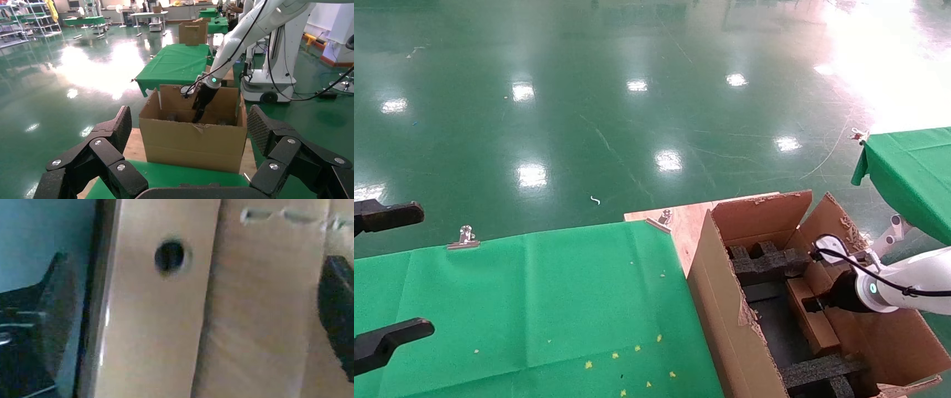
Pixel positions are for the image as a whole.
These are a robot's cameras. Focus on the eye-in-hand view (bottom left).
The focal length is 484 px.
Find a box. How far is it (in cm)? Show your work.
Location: (153, 291)
Edge pixels: (103, 247), (210, 263)
Size in the image = √((210 − 103)² + (263 − 247)²) = 108 px
True size ≈ 5.0 cm
Distance = focal length × true size / size in the image = 484 × 5.0 / 108 = 22.4 cm
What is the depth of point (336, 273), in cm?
14.1
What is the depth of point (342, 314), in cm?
13.1
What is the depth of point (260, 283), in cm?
19.5
